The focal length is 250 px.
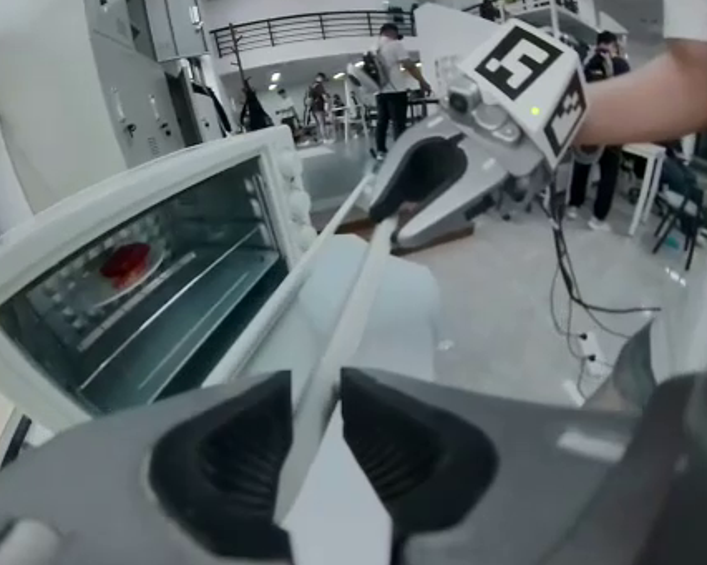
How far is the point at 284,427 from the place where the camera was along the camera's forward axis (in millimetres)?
94

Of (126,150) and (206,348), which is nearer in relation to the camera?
(206,348)

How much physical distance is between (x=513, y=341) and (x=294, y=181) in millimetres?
1212

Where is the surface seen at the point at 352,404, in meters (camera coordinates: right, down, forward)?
(0.001, 0.047, 0.094)

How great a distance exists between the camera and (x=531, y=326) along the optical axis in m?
1.160

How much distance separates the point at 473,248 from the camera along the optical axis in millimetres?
1722

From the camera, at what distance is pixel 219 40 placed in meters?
3.603

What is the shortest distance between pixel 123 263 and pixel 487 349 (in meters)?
1.282

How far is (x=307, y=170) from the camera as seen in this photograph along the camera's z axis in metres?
2.892

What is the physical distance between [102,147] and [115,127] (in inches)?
2.57

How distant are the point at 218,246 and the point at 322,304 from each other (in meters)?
0.216

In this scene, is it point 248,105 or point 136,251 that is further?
point 248,105

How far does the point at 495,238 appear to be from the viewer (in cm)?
180.2

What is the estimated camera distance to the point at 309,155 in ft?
12.299

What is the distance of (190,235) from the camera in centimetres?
41.4

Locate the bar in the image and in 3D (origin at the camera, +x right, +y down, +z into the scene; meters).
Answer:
[317,399], at (-0.015, 0.053, 0.108)

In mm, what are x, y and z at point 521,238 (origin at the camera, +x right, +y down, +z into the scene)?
(1295, -299, 1768)

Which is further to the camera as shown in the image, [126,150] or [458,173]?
[126,150]

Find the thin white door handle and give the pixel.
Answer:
(362, 293)
